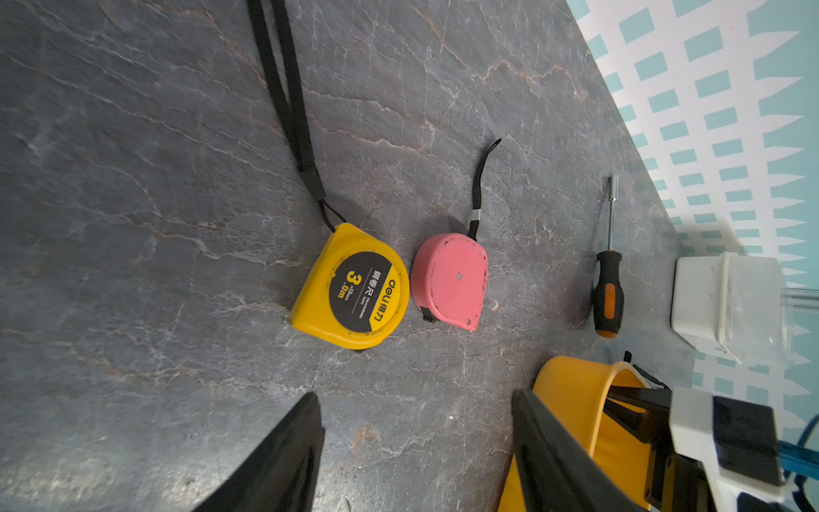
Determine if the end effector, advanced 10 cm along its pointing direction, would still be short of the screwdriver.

Yep

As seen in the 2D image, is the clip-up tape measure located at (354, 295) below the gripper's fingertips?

Nope

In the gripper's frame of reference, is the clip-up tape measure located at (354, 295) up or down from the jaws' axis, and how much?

0.1 cm up

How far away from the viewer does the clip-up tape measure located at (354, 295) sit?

14.7 cm

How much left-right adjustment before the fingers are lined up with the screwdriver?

22.7 cm to the right

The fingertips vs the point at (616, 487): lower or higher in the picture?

Higher

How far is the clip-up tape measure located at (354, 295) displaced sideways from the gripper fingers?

3.1 cm to the left

